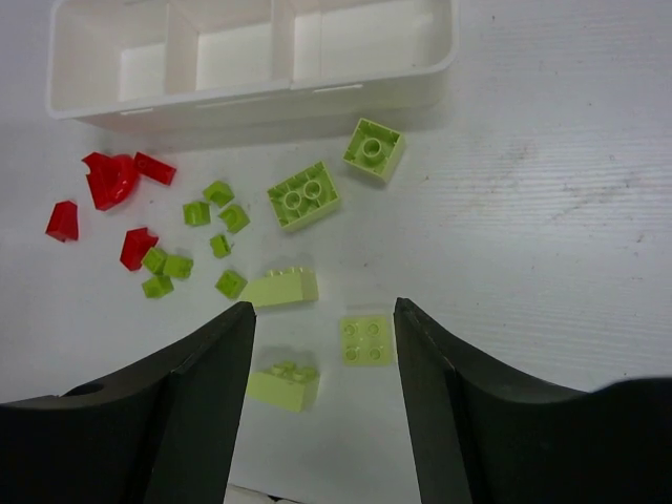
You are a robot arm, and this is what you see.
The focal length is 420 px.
real length of the red lego at (61, 228) - 3.5 centimeters.
